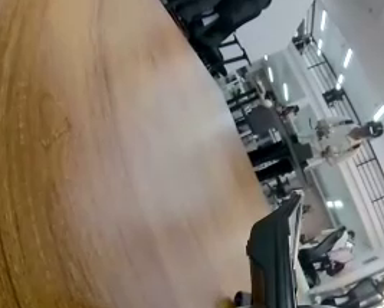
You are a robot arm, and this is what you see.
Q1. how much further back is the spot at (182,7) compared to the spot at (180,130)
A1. 2.658 m

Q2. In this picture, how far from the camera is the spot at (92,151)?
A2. 0.168 m

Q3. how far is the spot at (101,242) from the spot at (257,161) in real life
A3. 1.760 m

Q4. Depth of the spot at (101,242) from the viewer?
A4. 0.133 m

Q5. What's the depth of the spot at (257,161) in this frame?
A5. 1.791 m

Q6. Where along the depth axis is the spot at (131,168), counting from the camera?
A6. 0.200 m

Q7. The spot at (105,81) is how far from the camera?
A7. 0.224 m

